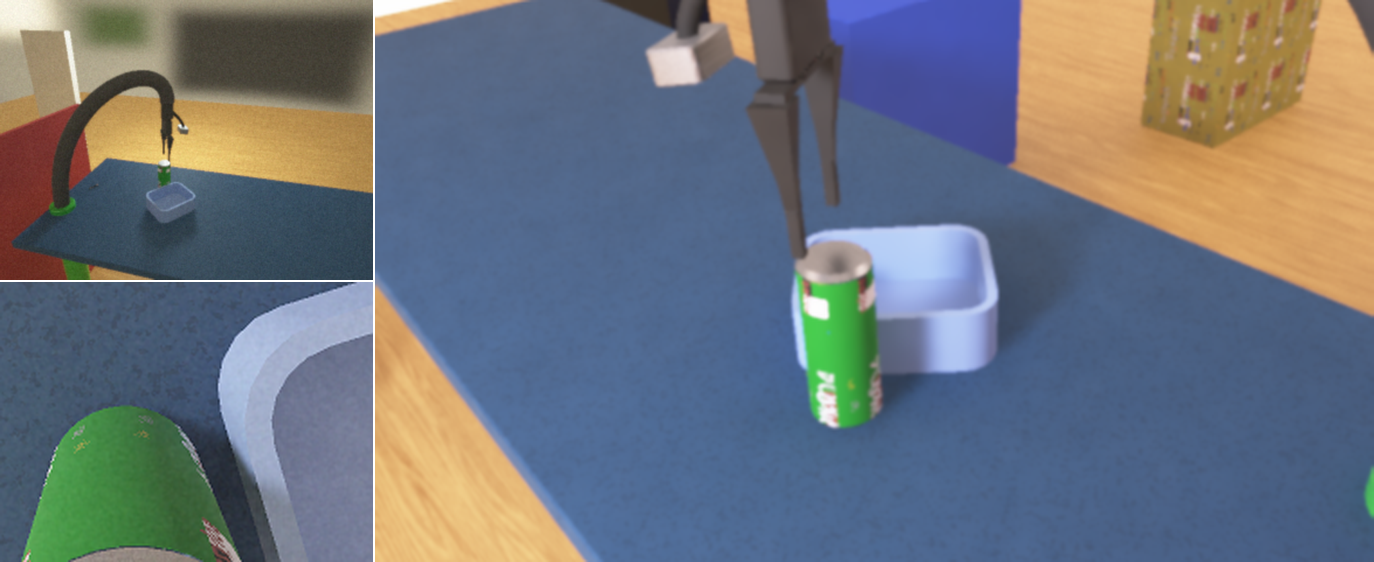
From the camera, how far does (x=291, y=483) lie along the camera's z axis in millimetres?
270

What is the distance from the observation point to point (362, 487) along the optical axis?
273 millimetres

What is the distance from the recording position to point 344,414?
0.875ft

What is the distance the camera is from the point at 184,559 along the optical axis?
0.136 metres

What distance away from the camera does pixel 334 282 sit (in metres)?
0.259

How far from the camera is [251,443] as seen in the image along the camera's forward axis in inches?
8.40

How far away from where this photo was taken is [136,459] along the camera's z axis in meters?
0.191
